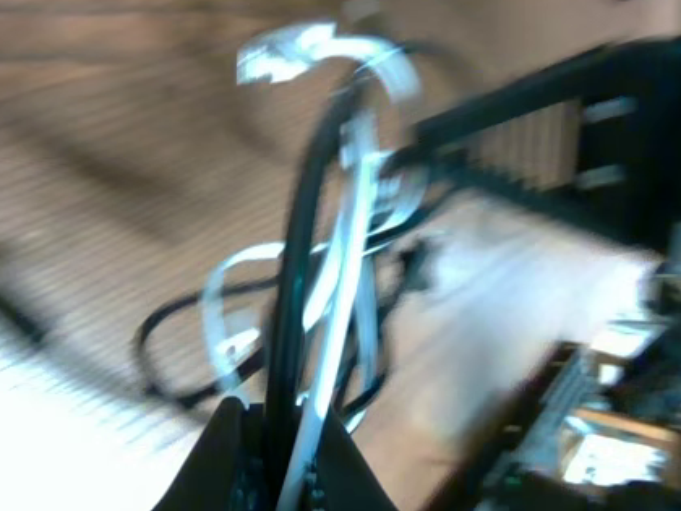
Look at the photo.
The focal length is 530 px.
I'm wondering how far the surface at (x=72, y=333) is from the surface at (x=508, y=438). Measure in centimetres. Around 41.1 cm.
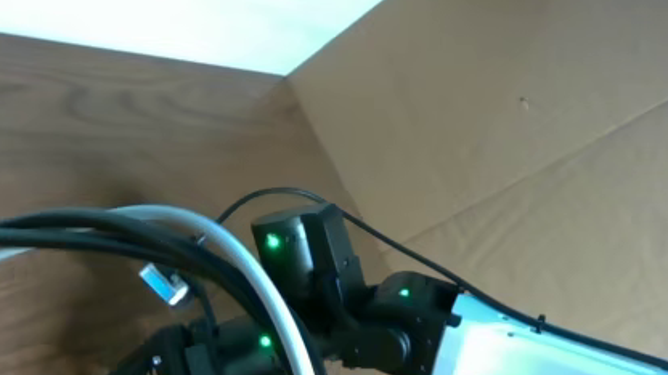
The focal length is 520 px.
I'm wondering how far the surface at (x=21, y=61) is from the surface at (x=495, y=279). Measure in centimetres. Around 80.4 cm.
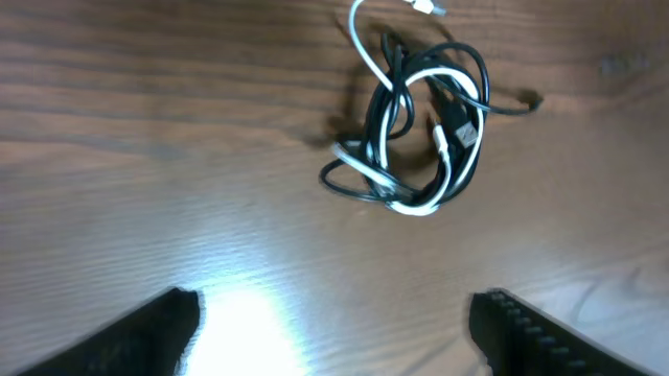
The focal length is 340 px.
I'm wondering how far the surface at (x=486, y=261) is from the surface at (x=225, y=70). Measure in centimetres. Around 25.5 cm.
